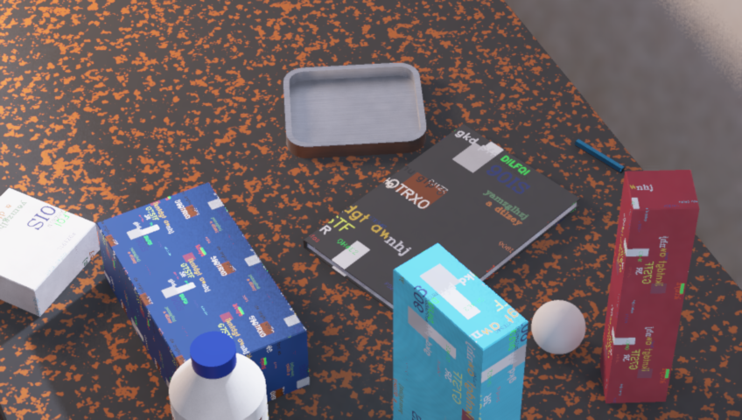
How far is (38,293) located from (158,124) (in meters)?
0.22

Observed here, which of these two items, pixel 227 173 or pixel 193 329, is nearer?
pixel 193 329

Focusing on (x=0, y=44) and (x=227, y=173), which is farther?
(x=0, y=44)

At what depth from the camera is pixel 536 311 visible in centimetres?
132.1

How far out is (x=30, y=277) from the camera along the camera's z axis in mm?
1344

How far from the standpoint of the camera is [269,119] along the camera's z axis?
4.955ft

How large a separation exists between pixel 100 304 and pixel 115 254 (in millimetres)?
65

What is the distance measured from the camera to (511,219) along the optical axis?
141.2cm

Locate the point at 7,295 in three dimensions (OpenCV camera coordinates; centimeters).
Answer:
(-27.7, 6.5, 135.9)

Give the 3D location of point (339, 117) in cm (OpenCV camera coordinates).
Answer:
(-2.7, -7.8, 150.7)

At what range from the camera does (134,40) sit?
5.197 feet

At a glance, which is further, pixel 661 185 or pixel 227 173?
pixel 227 173

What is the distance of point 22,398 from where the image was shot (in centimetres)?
130.1

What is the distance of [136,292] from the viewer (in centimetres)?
129.1

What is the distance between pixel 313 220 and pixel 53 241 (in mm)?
206

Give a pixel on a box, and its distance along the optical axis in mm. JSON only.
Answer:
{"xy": [40, 250], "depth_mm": 1363}

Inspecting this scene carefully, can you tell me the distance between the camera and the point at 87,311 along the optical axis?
53.56 inches

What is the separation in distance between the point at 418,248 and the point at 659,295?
0.794 feet
